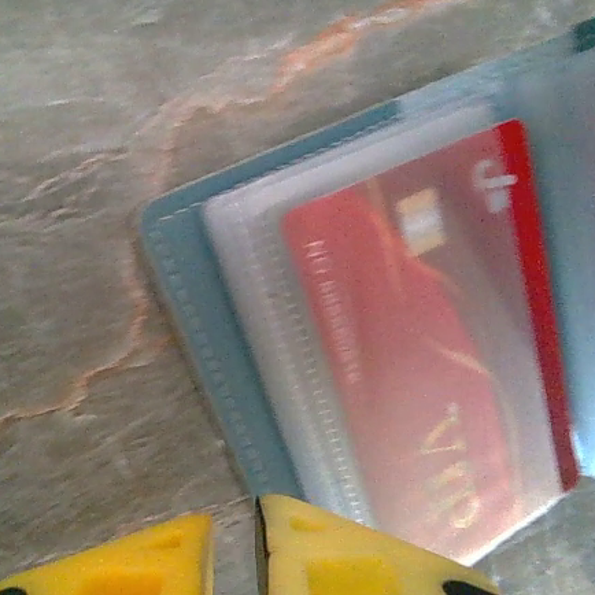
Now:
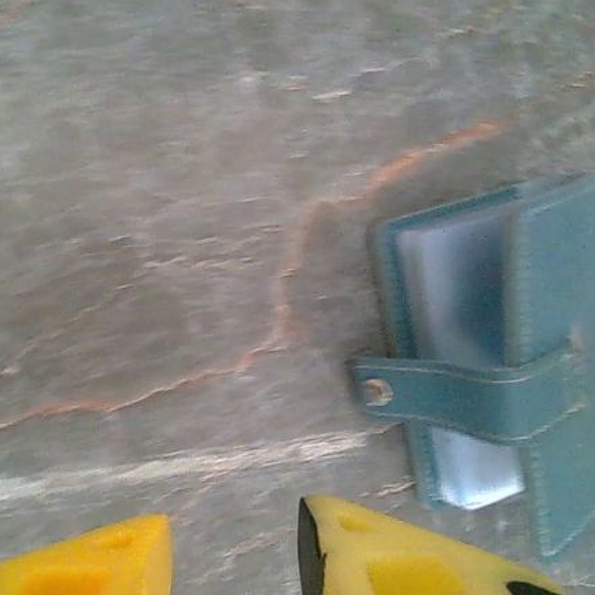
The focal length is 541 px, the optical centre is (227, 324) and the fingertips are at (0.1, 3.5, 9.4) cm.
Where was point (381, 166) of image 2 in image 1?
[299, 44]
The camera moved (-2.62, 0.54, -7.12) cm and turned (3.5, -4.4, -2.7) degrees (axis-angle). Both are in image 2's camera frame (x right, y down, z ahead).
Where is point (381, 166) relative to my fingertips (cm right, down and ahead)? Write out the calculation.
In image 1: (299, 44)
Lens distortion: small
Corrected for the turn = (299, 44) rotated by (-3.5, 4.4, 2.7) degrees = (351, 86)
Shift in y = 86 − 166 = -80 px
Pixels from centre = 86 − 324 = -238 px
Depth = (focal length × move down − pixels from centre × move ahead) / shift = (541 × 0.54 − (-238) × (-7.12)) / (-80) = (292.14 − 1694.56) / (-80) = -1402.42 / (-80) = 17.5 cm
Right of the camera = (x − centre x) × depth / focal length = (381 − 227) × 17.5 / 541 = 5.0 cm
Down from the camera = (y − centre y) × depth / focal length = (166 − 324) × 17.5 / 541 = -5.1 cm
From the fingertips = (right, down, depth) − fingertips = (5.0, -5.1, 17.5) − (0.1, 3.5, 9.4) = (4.9, -8.6, 8.1) cm
Between the fingers? no
